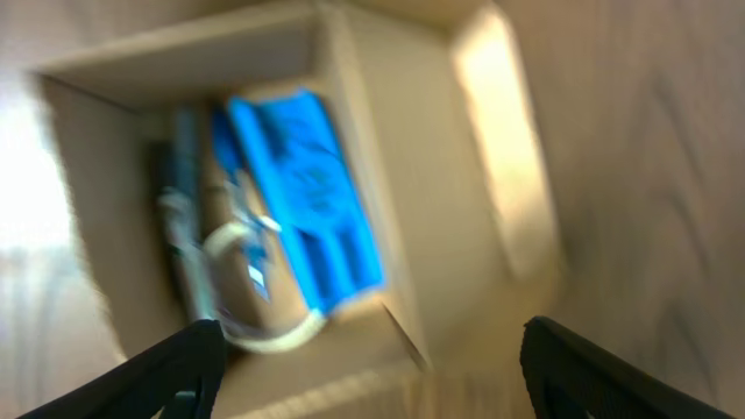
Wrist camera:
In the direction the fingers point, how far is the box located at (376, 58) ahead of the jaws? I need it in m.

0.15 meters

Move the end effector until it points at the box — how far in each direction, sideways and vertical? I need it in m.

Right 0.00 meters / up 0.06 meters

